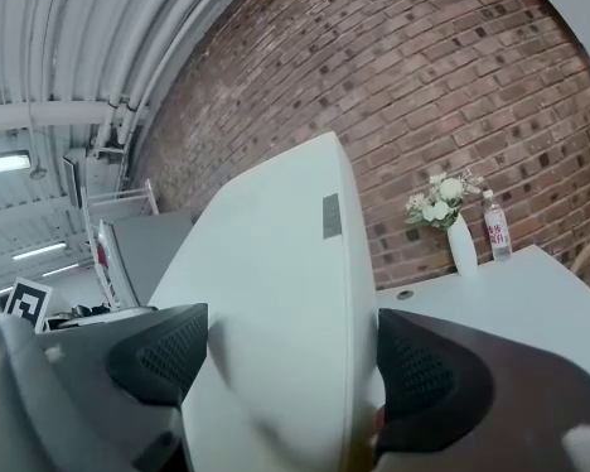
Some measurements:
<question>camera to the board seen at (277, 307) distance pls</question>
<answer>8.6 cm</answer>
<question>distance from camera to the point at (363, 205)?</question>
<answer>67.4 cm</answer>
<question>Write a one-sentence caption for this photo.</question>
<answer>A gripper's two dark jaws close around a large white panel-like object in a room with a brick wall.</answer>
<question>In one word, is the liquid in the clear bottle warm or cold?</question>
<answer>Unknown</answer>
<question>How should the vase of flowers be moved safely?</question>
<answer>Grip the vase gently and keep it upright.</answer>
